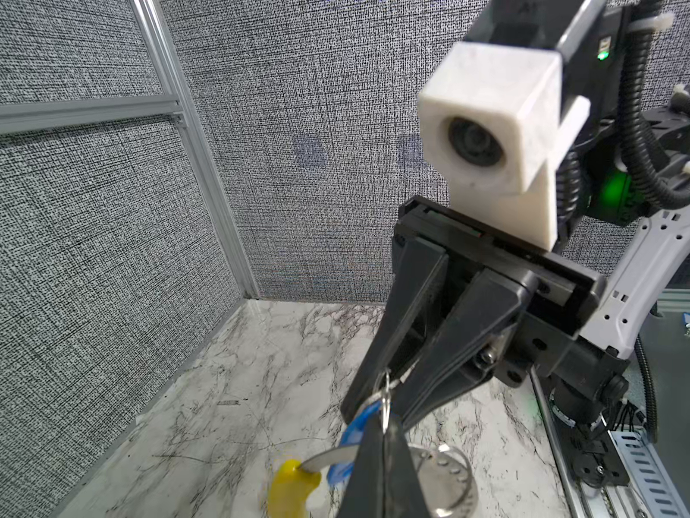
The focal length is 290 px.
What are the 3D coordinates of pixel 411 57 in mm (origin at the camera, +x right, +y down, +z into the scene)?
(126, -346, 529)

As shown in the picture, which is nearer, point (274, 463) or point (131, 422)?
point (274, 463)

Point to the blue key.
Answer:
(355, 428)

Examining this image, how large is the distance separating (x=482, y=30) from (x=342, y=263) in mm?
719

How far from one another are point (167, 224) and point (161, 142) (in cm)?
15.9

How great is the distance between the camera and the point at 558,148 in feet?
0.263

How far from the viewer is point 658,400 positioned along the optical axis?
16.07 inches

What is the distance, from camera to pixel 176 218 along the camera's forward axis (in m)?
0.708

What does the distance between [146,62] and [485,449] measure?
901 millimetres

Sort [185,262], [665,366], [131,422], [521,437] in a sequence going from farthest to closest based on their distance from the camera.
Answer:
1. [185,262]
2. [131,422]
3. [665,366]
4. [521,437]

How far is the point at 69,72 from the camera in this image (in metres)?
0.523

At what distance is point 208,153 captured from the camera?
2.445ft

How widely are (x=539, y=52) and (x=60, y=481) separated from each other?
750 mm

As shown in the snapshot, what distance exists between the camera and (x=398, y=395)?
11.0 cm

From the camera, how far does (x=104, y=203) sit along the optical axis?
57.3cm

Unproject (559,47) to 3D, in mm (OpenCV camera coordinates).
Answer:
(49, -45, 61)

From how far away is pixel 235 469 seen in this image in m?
0.464

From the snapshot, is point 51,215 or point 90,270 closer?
point 51,215

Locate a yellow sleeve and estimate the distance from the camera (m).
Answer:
(290, 487), 0.113 m
